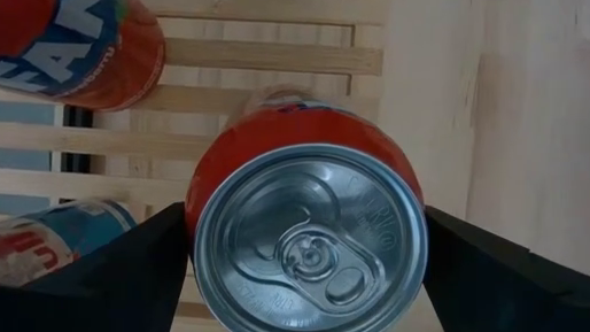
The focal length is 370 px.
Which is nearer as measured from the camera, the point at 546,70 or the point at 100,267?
the point at 100,267

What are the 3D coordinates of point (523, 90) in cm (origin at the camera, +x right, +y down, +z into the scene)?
(22.5, -7.5, 37.3)

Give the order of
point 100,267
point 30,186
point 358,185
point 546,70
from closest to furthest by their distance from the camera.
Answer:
point 100,267 < point 358,185 < point 30,186 < point 546,70

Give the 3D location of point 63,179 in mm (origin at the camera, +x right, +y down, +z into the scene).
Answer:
(-133, 8, 206)

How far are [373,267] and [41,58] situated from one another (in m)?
0.118

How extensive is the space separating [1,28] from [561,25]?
0.449 metres

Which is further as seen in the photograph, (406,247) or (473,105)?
(473,105)

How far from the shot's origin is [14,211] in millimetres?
209

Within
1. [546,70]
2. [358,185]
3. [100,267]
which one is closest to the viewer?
[100,267]

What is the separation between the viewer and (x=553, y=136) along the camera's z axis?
37.5 cm

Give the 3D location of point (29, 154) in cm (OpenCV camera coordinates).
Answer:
(-15.5, -0.7, 20.8)

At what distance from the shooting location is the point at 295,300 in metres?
0.091

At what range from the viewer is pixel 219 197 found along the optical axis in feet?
0.274

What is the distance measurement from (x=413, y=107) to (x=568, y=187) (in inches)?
6.79

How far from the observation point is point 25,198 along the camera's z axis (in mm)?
208

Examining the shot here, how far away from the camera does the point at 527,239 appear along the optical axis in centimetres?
37.9

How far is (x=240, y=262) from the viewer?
8.9 cm

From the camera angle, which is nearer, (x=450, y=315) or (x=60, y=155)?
(x=450, y=315)

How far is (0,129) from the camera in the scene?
204 mm

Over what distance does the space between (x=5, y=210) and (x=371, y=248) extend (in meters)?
0.223

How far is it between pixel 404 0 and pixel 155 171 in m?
0.298

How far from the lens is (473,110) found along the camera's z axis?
373 mm

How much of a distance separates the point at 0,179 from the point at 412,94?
1.118 ft
